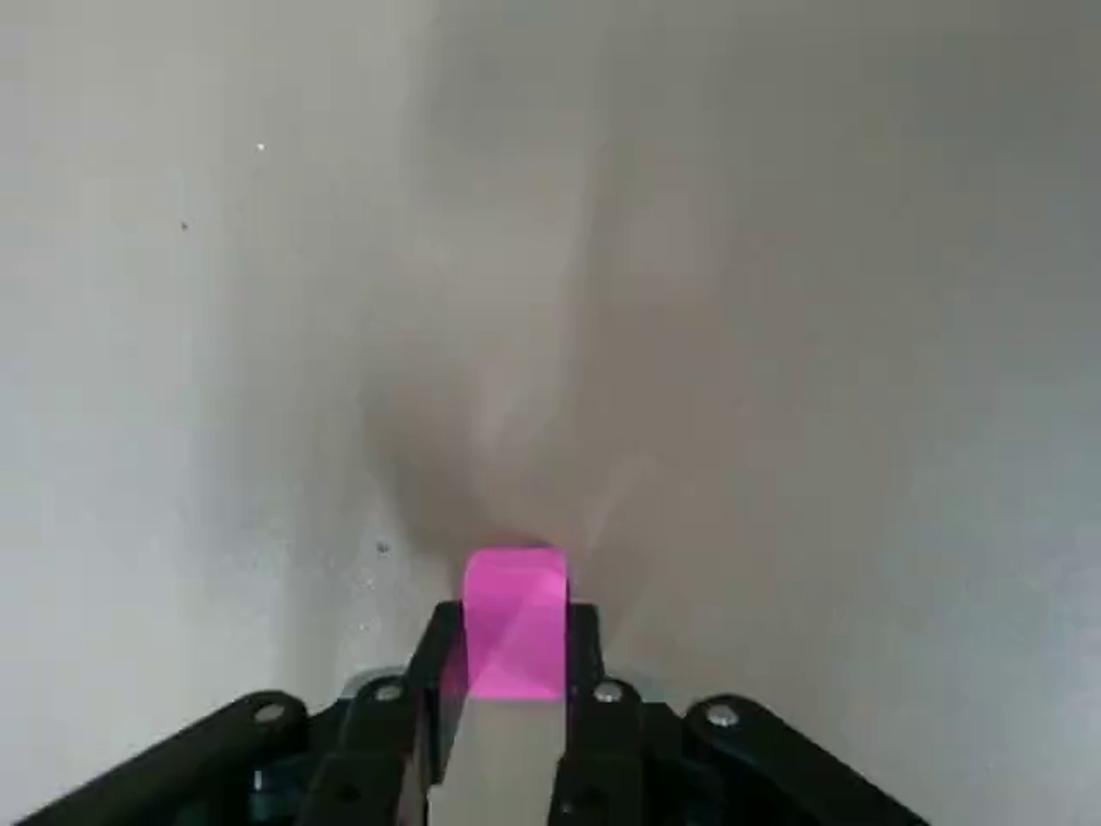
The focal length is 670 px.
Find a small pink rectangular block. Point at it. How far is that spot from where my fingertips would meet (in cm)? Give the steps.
Where the fingertips would meet: at (517, 639), depth ≈ 15.6 cm
Small pink rectangular block: at (513, 585), depth ≈ 14.5 cm
Ahead = object depth − fingertip depth = 14.5 − 15.6 = -1.1 cm
Right of the fingertips ≈ 0.0 cm
Down from the fingertips ≈ -1.5 cm
Distance = √(ahead² + right² + down²) = √((-1.1)² + 0.0² + (-1.5)²) = 1.9 cm
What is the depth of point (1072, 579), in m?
0.160
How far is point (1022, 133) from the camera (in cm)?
13.7
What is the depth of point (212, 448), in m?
0.158
